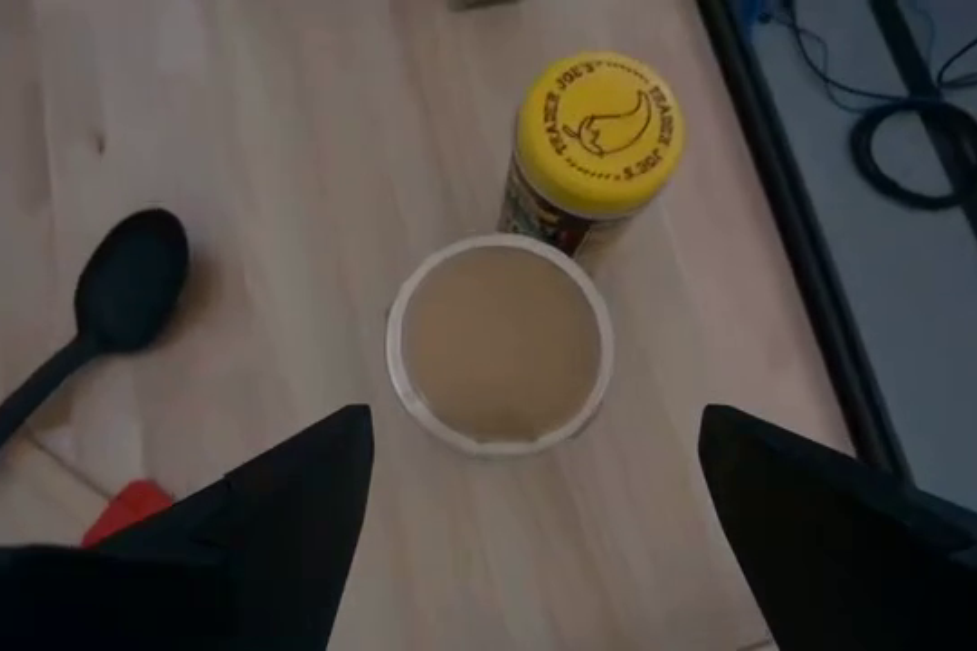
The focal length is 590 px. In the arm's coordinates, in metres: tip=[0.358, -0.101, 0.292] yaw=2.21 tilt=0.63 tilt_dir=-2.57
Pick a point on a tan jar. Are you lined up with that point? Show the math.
Tan jar: pixel (498, 344)
Spot straight below the gripper: (515, 443)
Error right in the image ~ -0.004 m
Error up in the image ~ 0.027 m
Image right, in the arm's axes = (cos(yaw), sin(yaw)) = (cos(2.21), sin(2.21)) = (-0.597, 0.803)
Image up, in the arm's axes = (-sin(yaw), cos(yaw)) = (-0.803, -0.597)
Move = error right * image right + error up * image up = -0.004 * (-0.597, 0.803) + 0.027 * (-0.803, -0.597) = (-0.019, -0.019) m
Goal = tip + move = (0.358, -0.101) + (-0.019, -0.019) = (0.339, -0.120) m
Distance to move = sqrt((-0.019)**2 + (-0.019)**2) = 0.027 m
Lined up (within 0.02 m)? 0.027 >= 0.02, so no
